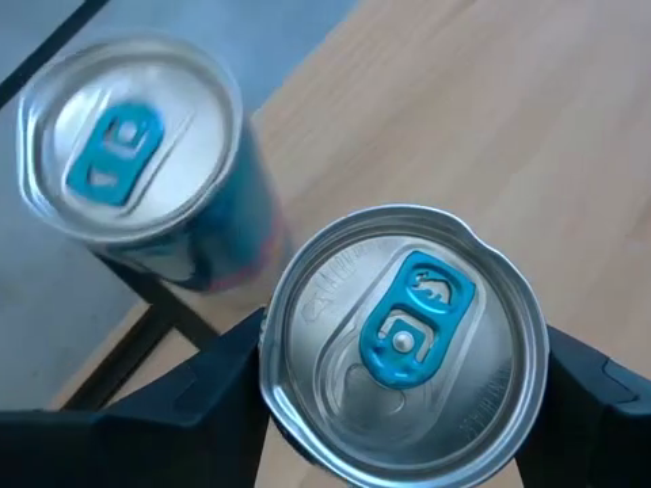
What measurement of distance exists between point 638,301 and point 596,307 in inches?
1.36

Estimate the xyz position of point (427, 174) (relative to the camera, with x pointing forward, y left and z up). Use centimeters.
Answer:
(23.2, -5.4, 3.7)

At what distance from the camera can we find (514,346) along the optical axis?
0.082 metres

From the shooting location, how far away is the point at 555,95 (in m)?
0.240

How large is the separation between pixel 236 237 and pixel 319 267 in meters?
0.043

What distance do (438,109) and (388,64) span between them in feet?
0.129

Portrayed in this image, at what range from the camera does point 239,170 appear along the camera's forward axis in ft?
0.324

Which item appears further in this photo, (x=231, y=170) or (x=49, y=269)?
(x=49, y=269)

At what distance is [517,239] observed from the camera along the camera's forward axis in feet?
0.728

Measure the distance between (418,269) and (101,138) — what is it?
0.237 feet

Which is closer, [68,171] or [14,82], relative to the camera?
[68,171]

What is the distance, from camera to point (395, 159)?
0.235m

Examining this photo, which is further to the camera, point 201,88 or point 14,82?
point 14,82

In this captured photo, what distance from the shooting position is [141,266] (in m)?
0.115

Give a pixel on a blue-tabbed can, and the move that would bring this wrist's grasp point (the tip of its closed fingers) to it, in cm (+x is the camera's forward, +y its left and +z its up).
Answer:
[130, 149], offset (-1.6, 5.3, 4.0)

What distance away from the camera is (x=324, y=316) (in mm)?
87

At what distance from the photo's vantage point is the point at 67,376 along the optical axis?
112.4 centimetres

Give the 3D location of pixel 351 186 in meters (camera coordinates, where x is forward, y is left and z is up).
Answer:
(0.232, -0.014, 0.030)
